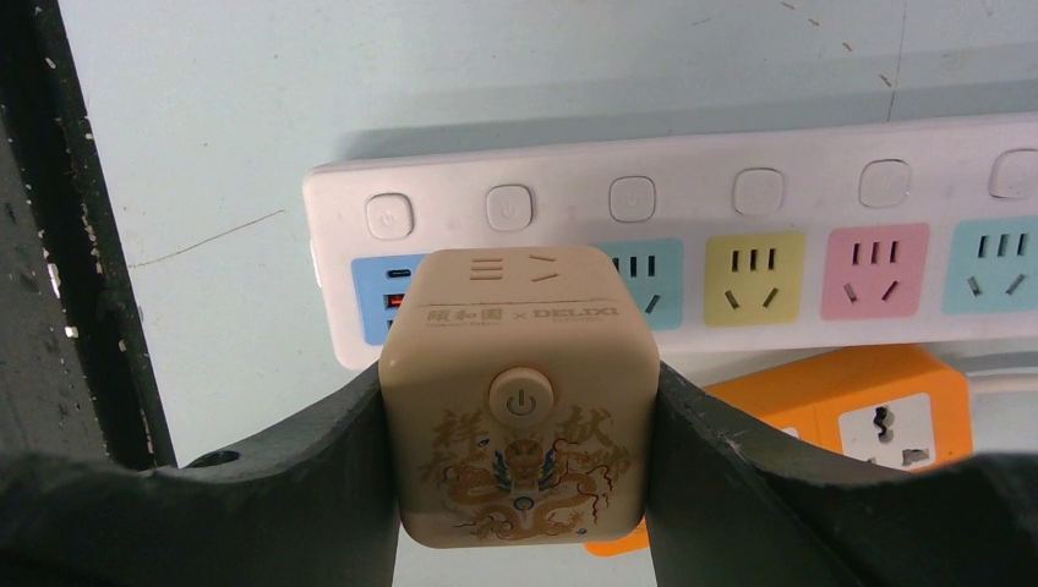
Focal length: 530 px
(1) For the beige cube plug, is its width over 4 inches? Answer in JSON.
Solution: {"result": false}
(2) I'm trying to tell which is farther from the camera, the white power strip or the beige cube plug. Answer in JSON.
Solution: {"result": "white power strip"}
